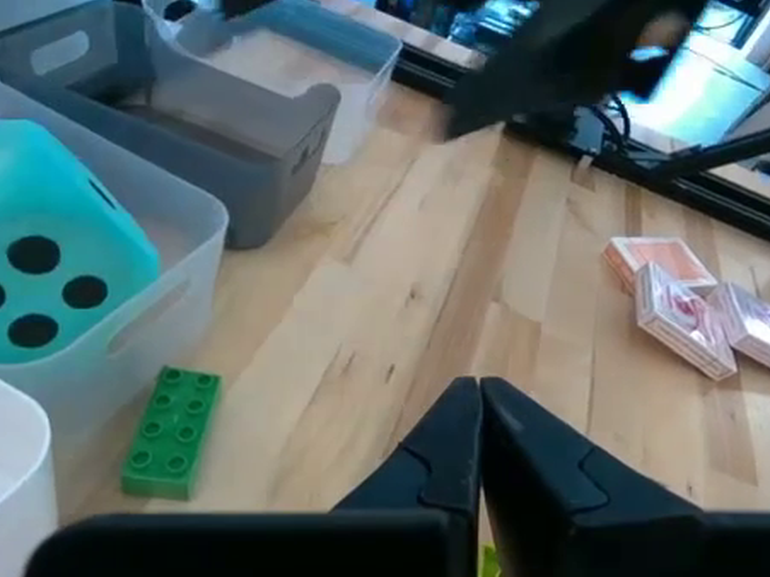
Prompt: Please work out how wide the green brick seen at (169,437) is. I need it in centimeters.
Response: About 3.1 centimeters across.

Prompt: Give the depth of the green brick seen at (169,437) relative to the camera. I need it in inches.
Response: Somewhere near 10.7 inches.

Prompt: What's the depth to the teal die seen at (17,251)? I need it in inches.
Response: The camera is 9.3 inches from the teal die seen at (17,251).

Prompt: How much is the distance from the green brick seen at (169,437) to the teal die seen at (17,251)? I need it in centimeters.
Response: That's roughly 10.7 centimeters.

